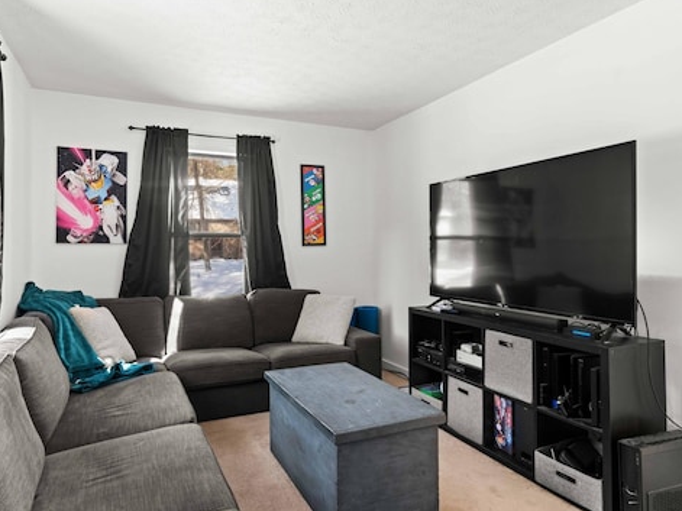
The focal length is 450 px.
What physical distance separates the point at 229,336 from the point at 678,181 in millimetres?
3142

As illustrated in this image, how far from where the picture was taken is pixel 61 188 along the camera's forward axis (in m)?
3.59

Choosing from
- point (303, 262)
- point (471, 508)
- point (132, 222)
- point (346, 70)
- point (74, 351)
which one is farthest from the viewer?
point (303, 262)

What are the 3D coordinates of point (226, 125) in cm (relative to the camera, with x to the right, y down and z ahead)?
(-109, -124, 421)

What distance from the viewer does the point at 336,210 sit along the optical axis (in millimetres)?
4778

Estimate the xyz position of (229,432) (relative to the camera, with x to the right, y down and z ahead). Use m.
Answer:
(-0.76, 1.19, 3.06)

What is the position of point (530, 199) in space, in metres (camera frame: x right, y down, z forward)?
(1.10, -0.33, 2.72)

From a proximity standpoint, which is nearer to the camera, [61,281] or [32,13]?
[32,13]

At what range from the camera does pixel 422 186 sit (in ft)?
13.7

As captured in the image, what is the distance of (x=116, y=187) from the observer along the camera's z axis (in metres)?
3.78

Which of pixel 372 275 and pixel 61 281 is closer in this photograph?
pixel 61 281

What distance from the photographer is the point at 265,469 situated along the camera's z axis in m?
2.56

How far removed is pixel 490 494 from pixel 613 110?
217 cm

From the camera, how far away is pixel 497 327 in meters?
2.71

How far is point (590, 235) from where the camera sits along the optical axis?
7.88ft

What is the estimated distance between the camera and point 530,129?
10.2ft

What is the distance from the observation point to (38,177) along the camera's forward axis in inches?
137

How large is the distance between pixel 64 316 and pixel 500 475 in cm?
285

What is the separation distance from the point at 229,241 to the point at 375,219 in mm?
1579

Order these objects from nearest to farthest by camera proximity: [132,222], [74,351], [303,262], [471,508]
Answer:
[471,508]
[74,351]
[132,222]
[303,262]

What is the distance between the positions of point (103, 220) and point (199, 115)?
4.19 feet

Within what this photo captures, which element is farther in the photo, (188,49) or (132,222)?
(132,222)

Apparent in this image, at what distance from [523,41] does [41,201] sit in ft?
12.2
